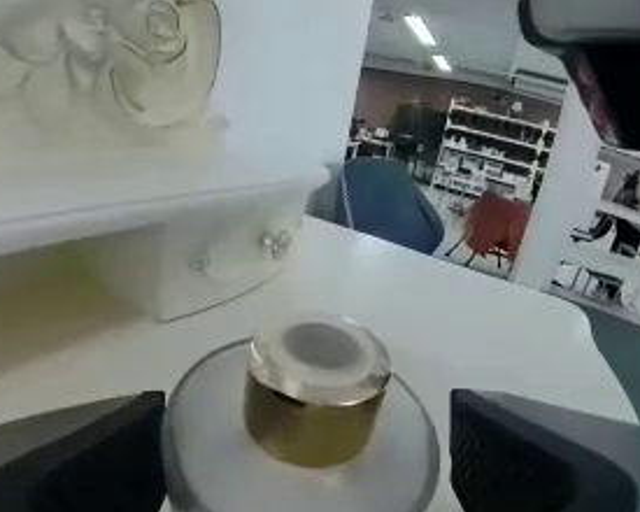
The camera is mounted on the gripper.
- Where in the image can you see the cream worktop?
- (475, 308)
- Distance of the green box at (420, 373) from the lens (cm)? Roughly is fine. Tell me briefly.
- I can't find the green box in this picture.
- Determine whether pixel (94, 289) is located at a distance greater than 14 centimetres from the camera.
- yep
